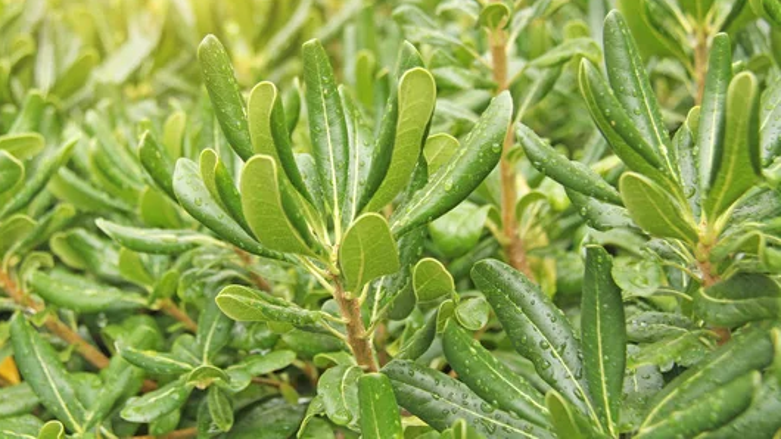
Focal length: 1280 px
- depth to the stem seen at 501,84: 59.9cm
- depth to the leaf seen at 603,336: 46.3cm
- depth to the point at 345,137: 48.7cm
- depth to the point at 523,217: 60.6cm
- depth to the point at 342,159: 48.5cm
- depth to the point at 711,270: 47.1cm
